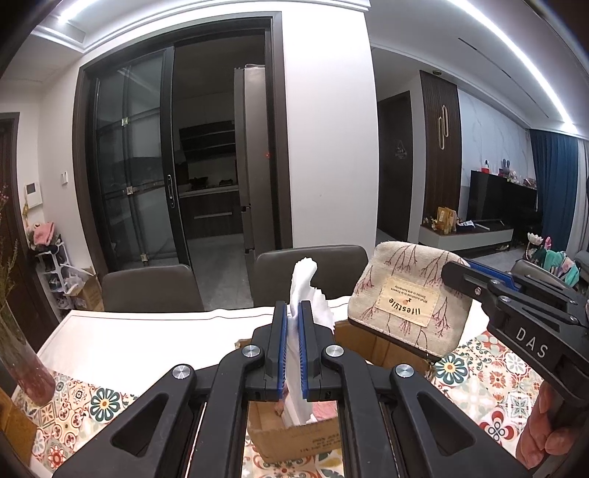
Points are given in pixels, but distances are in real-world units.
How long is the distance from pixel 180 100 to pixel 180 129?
488mm

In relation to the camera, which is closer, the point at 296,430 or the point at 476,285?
the point at 476,285

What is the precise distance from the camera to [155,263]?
58.07 inches

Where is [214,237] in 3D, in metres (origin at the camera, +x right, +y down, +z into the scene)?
(-1.181, -0.188, 3.298)

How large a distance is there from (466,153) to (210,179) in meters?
3.806

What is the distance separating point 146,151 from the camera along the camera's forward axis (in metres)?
1.168

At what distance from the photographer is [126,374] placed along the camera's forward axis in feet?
1.150

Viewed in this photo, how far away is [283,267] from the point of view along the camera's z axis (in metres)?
0.680

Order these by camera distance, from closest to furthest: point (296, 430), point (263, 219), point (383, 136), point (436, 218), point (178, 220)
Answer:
1. point (296, 430)
2. point (178, 220)
3. point (263, 219)
4. point (436, 218)
5. point (383, 136)

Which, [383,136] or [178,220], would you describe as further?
[383,136]

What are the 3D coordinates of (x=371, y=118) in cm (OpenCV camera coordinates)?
(50.8, -83.9, 120.3)

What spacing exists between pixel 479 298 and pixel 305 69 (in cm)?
145.6

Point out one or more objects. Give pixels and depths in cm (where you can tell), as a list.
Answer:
- patterned cloth (489,382)
- sliding glass door (136,165)
- pouch (405,294): 15.4 cm

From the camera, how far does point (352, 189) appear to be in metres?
1.366

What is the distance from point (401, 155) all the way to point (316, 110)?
2.076 m

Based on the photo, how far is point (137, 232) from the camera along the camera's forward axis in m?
1.354

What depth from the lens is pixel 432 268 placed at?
14.4cm

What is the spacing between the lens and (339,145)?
4.104 feet
